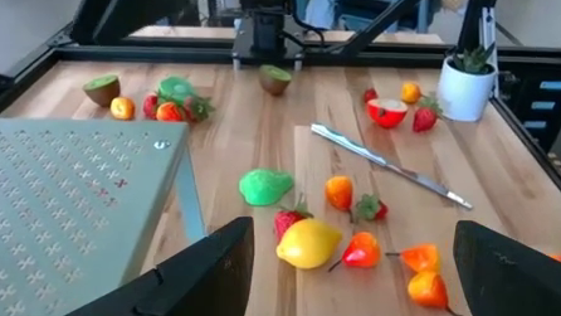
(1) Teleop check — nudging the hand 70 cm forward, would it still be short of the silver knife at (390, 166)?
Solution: No.
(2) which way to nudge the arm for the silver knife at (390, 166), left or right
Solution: Right.
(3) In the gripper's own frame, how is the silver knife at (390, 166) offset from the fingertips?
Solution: Right by 7.8 cm / down by 10.8 cm / forward by 37.5 cm.
